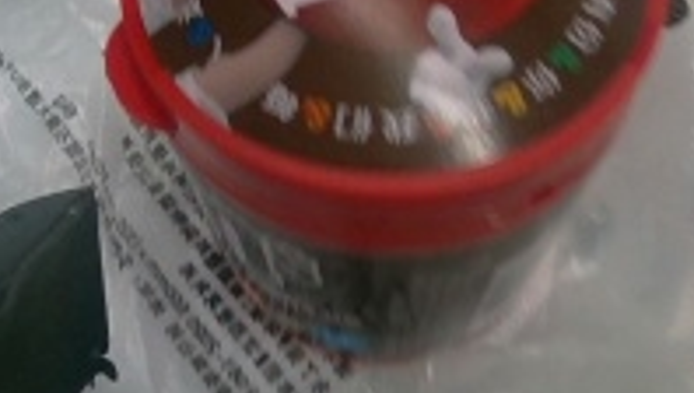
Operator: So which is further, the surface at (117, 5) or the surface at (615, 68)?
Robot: The surface at (117, 5)
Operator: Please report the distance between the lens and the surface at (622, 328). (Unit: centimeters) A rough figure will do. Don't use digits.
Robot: Twelve centimetres
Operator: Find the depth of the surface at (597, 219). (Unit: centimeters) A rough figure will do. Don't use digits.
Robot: Thirteen centimetres
